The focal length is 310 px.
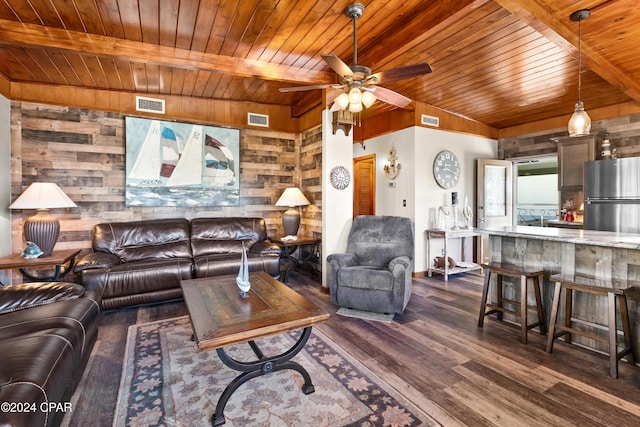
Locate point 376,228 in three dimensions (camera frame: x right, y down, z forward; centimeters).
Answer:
(70, 19, 385)

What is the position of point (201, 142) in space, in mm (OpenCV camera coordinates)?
(-1780, -1066, 4664)

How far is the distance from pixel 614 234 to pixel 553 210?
7.14 m

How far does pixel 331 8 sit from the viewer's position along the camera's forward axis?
265 centimetres

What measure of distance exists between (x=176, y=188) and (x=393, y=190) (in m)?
3.50

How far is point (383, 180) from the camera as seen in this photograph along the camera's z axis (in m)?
5.67

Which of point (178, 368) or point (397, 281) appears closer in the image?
point (178, 368)

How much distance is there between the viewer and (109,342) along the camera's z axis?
2.70 meters

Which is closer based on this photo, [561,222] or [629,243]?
[629,243]

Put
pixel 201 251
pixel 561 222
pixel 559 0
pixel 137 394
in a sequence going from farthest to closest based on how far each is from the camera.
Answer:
1. pixel 561 222
2. pixel 201 251
3. pixel 559 0
4. pixel 137 394

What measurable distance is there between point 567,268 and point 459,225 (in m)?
2.59

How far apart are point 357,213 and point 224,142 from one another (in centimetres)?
328

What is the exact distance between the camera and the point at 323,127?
4.20 m

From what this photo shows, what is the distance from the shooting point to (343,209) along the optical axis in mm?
4316

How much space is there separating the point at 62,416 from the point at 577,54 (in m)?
4.99

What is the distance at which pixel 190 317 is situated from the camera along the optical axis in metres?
1.97

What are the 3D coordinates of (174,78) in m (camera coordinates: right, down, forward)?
(-1.88, -1.74, 4.01)

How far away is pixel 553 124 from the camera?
5184mm

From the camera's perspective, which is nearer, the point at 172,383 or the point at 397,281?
the point at 172,383

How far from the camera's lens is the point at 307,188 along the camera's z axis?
504cm

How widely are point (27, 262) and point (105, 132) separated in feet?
6.39

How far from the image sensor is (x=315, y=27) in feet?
9.59

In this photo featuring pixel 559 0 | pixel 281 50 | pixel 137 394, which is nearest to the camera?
pixel 137 394
